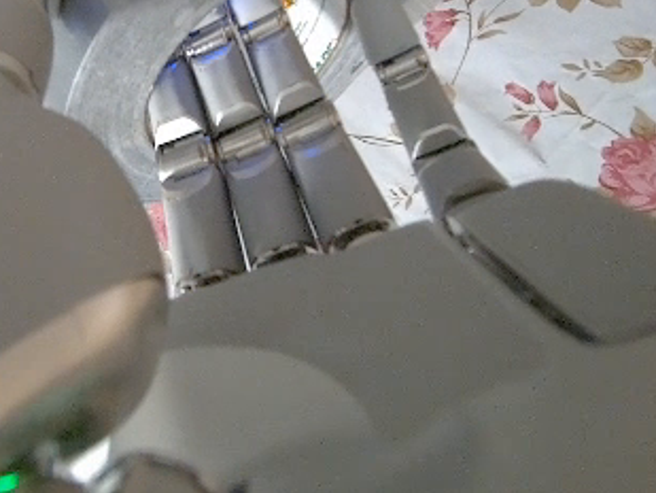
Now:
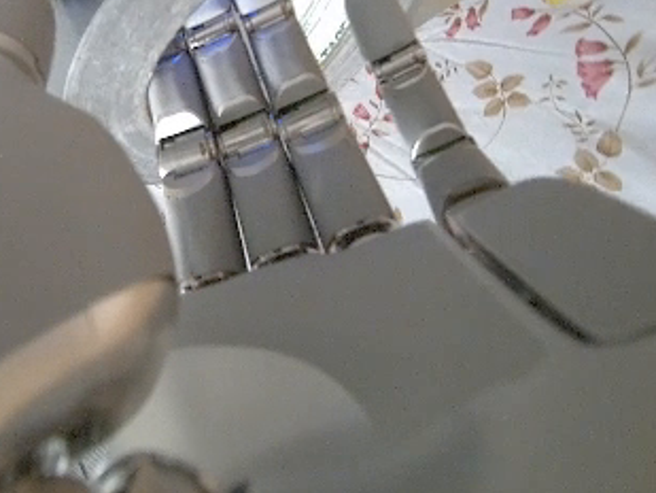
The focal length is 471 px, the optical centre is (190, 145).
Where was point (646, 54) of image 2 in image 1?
[488, 5]
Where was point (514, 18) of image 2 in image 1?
out of view
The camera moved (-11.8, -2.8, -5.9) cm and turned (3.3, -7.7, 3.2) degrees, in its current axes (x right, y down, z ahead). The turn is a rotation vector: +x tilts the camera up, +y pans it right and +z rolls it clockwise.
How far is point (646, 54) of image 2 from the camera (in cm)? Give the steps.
In image 1: (488, 5)
Lens distortion: small, but non-square pixels can throw off triangulation
Estimated depth ~ 43.9 cm
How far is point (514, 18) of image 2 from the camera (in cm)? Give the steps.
In image 1: out of view, so can't triangulate
Estimated depth ~ 50.5 cm
